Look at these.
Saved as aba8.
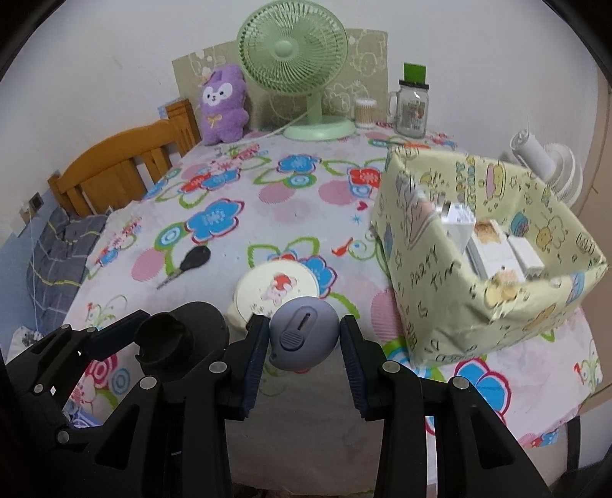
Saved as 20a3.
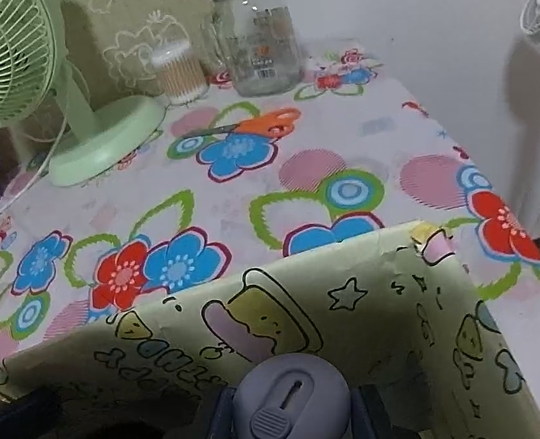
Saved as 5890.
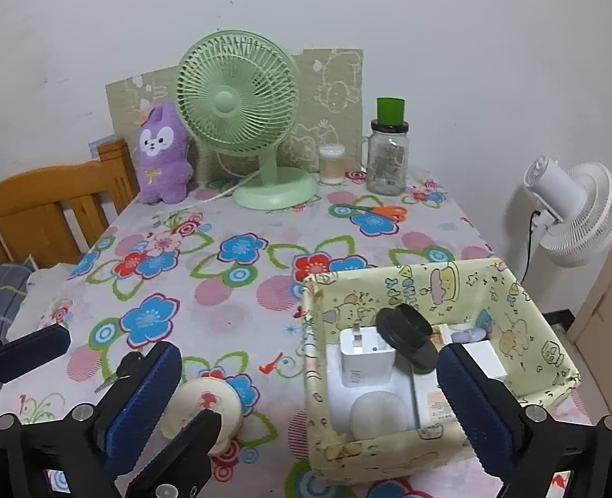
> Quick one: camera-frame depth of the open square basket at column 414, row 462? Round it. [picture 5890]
Close to 6 inches.
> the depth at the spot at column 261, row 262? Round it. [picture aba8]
The depth is 9 inches.
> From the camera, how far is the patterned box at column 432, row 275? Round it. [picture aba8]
Roughly 4 inches.
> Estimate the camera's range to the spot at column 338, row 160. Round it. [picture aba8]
It's 15 inches away.
